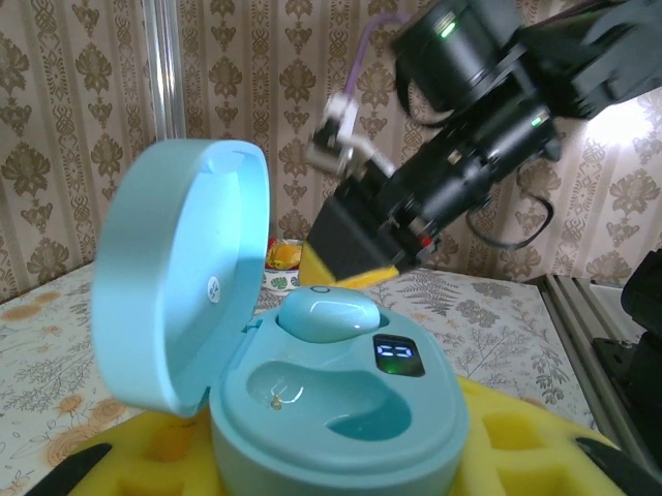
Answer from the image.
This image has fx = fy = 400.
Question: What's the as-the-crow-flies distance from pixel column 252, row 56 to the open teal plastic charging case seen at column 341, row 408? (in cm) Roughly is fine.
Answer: 76 centimeters.

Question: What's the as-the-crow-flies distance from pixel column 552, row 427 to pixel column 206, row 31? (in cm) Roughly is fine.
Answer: 82 centimeters.

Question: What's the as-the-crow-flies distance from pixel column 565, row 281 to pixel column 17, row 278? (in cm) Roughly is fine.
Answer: 84 centimeters.

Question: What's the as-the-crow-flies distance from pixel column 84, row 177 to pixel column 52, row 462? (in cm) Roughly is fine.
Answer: 46 centimeters.

